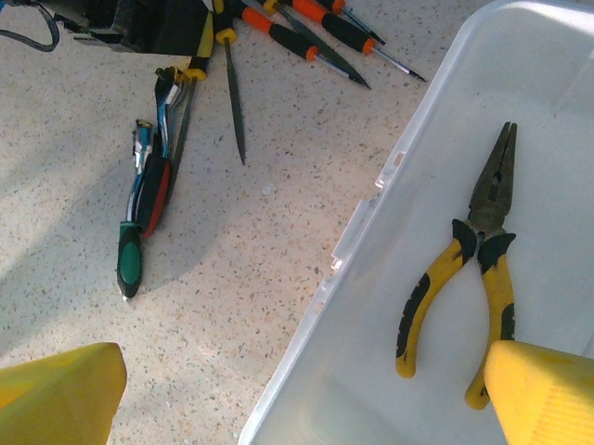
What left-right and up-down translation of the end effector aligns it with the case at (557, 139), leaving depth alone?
right 149 millimeters / up 25 millimeters

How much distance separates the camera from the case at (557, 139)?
210 millimeters

